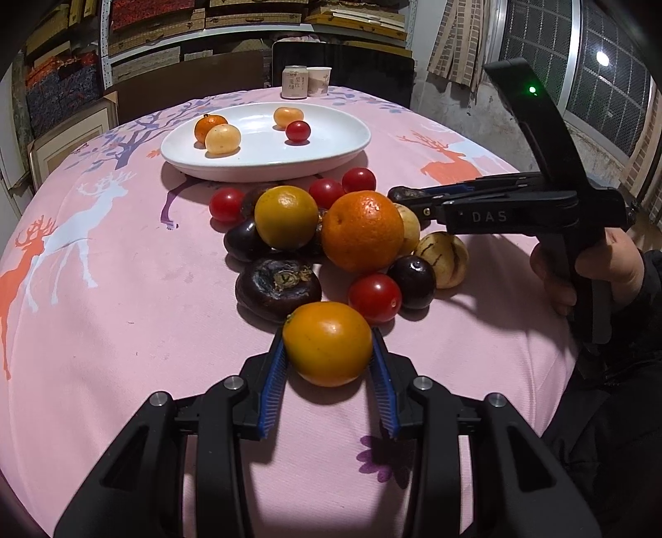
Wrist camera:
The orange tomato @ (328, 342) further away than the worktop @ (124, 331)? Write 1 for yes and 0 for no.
0
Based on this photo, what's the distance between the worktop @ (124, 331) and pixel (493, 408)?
18.4 centimeters
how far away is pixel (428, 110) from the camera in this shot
Around 145.3 centimeters.
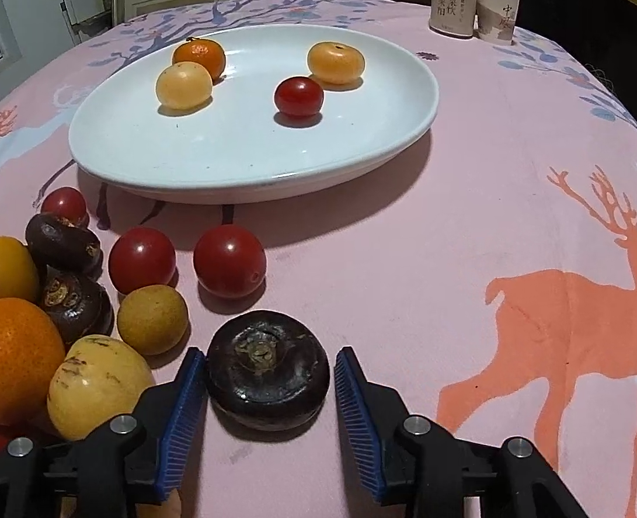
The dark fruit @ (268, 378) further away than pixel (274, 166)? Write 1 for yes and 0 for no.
0
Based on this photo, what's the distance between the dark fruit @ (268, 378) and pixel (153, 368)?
5.5 centimeters
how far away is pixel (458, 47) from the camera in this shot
Around 38.0 centimeters.
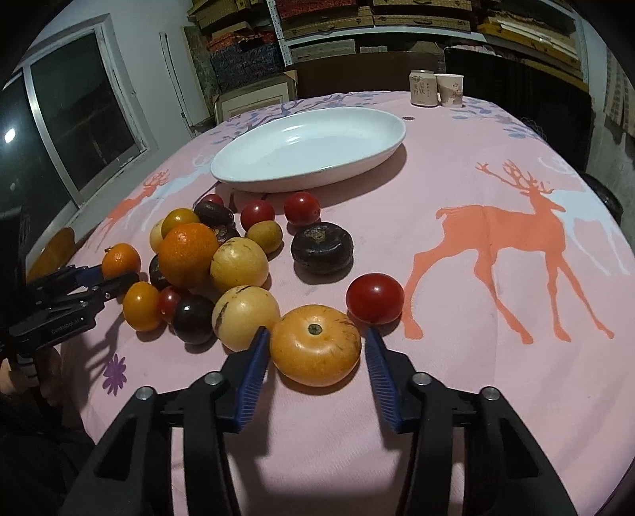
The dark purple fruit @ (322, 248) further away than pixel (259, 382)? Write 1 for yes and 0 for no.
1
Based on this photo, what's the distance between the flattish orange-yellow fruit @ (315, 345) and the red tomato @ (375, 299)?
3.9 centimeters
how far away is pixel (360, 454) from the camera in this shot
Around 8.8 centimeters.
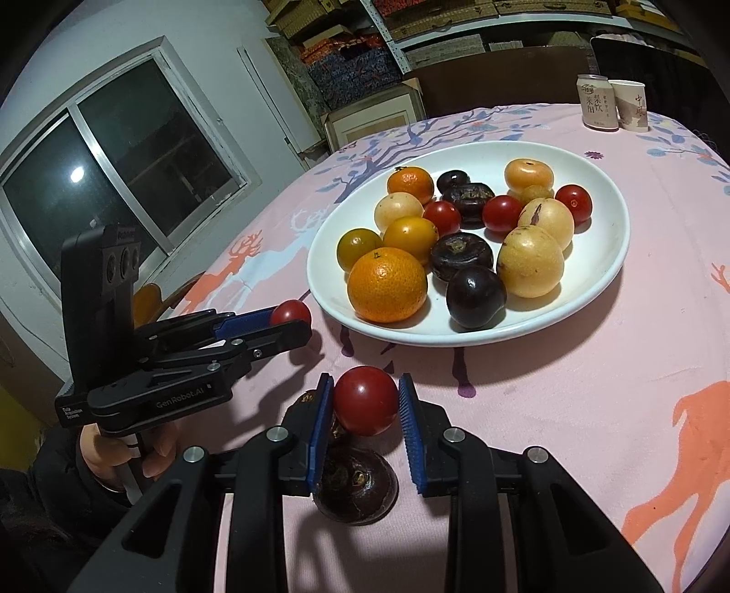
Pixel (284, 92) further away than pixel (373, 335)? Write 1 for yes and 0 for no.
1
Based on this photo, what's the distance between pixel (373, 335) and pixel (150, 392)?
11.6 centimeters
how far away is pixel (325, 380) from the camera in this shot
Around 11.5 centimeters.
